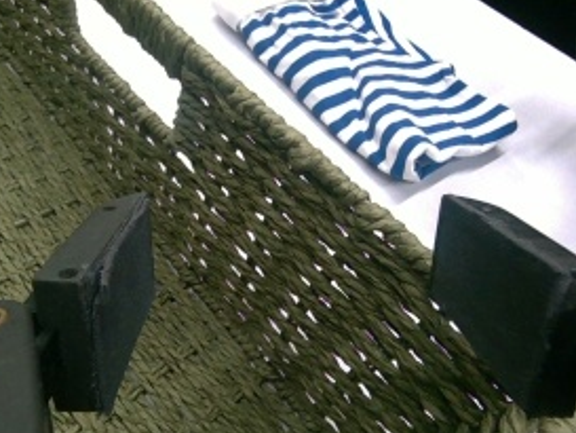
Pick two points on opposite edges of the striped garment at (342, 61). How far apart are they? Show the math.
Physical span ≈ 18.8 cm
Edge pixels: (272, 7), (464, 156)
Span in the image = √((464 - 272)² + (156 - 7)²) = 243 px
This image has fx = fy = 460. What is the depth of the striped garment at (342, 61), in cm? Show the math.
Depth = focal length · physical span / span in the image = 460 · 18.8 / 243 = 35.6 cm
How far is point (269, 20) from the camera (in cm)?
36.0
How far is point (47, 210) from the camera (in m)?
0.231
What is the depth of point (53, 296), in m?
0.068
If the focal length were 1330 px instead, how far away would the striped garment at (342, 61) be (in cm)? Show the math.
Depth = focal length · physical span / span in the image = 1330 · 18.8 / 243 = 102.9 cm
